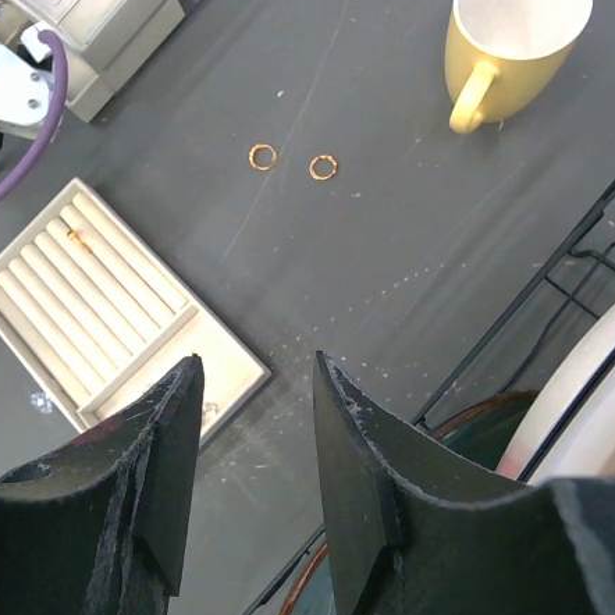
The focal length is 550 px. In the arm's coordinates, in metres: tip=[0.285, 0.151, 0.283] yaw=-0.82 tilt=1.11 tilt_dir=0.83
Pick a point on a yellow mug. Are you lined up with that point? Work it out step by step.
Yellow mug: at (523, 7)
Going straight down, the gripper lands at: (318, 401)
Offset right in the picture ≈ 0.149 m
Offset up in the picture ≈ 0.259 m
Picture right, in the arm's axes = (cos(yaw), sin(yaw)) = (cos(-0.82), sin(-0.82)) = (0.682, -0.731)
Picture up, in the arm's axes = (-sin(yaw), cos(yaw)) = (0.731, 0.682)
Move = offset right · picture right + offset up · picture up = 0.149 · (0.682, -0.731) + 0.259 · (0.731, 0.682) = (0.291, 0.068) m
Goal = tip + move = (0.285, 0.151) + (0.291, 0.068) = (0.576, 0.219) m
Length of the move = √(0.291² + 0.068²) = 0.299 m
Lined up (within 0.02 m)? 0.299 ≥ 0.02, so no
